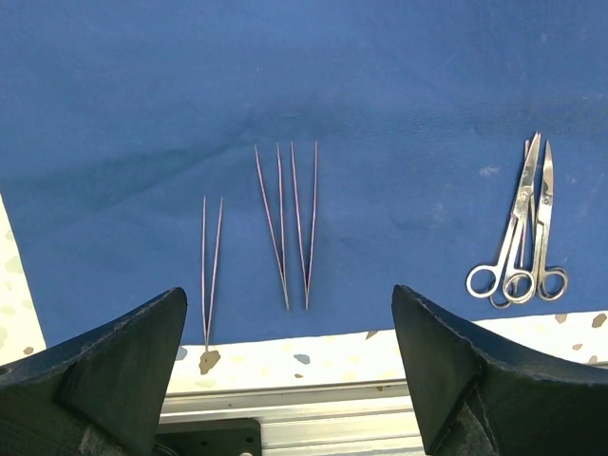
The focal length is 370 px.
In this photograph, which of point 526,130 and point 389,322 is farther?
point 389,322

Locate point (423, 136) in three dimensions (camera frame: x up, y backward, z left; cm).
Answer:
(6.9, -27.0, -8.3)

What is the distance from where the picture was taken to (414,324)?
0.119 m

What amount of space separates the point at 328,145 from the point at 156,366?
19.4 cm

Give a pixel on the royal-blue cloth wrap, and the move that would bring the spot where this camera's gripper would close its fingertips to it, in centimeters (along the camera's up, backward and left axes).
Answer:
[380, 95], offset (12.0, -11.1, -5.8)

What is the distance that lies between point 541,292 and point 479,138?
14.9 cm

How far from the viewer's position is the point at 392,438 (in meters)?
0.352

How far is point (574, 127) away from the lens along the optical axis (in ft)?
0.912

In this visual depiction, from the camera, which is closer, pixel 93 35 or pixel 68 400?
pixel 68 400

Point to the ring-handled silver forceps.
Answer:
(522, 247)

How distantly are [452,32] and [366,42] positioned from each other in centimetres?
6.0

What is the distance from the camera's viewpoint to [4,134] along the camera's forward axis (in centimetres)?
24.7

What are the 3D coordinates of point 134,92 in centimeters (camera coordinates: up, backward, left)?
(9.3, -24.7, 11.8)

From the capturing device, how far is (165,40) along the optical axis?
24.0cm

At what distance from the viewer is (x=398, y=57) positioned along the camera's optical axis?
0.253 meters

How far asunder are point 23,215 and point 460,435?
0.306 metres

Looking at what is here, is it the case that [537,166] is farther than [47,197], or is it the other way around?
[537,166]

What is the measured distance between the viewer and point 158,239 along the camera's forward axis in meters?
0.277

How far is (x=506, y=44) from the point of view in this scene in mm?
256
